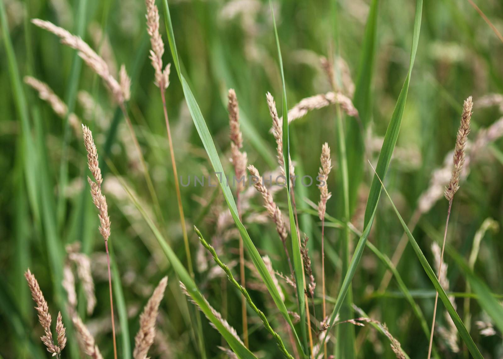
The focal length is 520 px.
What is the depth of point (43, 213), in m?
0.466
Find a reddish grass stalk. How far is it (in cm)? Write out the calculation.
Location: (177, 186)
Opposite edges: (161, 88), (192, 276)
Size in pixels = √((192 - 161)² + (276 - 88)²) = 191 px
Real size ≈ 13.7 cm
Distance from the camera = focal length × real size / size in pixels = 520 × 13.7 / 191 = 37.3 cm
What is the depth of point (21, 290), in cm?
48.7
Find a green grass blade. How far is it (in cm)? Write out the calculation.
Location: (438, 286)
Opposite edges: (378, 177), (480, 358)
Size in pixels = √((480 - 378)² + (358 - 177)²) = 208 px
Real size ≈ 12.2 cm
Distance from the camera = focal length × real size / size in pixels = 520 × 12.2 / 208 = 30.5 cm
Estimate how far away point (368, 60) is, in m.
0.428
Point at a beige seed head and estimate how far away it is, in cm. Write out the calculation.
Location: (97, 184)
Opposite edges: (85, 126), (107, 240)
Size in pixels = √((107 - 85)² + (240 - 126)²) = 116 px
Real size ≈ 6.7 cm
Distance from the camera = focal length × real size / size in pixels = 520 × 6.7 / 116 = 30.0 cm
